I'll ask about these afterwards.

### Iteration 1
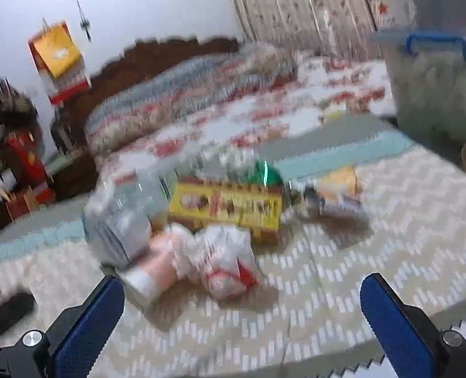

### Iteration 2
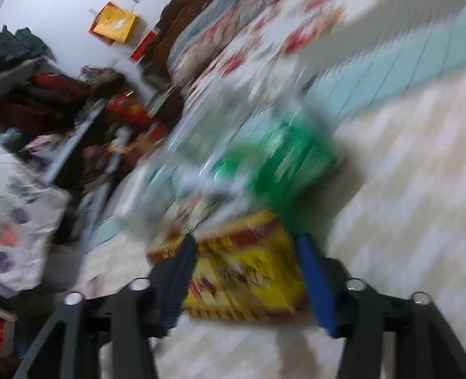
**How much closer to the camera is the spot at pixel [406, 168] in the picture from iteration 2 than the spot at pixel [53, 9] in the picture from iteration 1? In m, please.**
1.600

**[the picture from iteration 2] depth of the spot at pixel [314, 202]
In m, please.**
0.157

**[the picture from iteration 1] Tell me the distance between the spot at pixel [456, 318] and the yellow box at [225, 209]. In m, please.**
0.247

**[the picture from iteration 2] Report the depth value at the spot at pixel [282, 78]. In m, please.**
0.233

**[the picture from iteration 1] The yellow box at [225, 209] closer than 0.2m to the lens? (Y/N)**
N

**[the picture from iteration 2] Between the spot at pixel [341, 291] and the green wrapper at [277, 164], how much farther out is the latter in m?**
0.064

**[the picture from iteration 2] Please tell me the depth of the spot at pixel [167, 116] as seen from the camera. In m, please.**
1.864

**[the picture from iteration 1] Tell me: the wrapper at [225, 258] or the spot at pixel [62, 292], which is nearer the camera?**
wrapper at [225, 258]

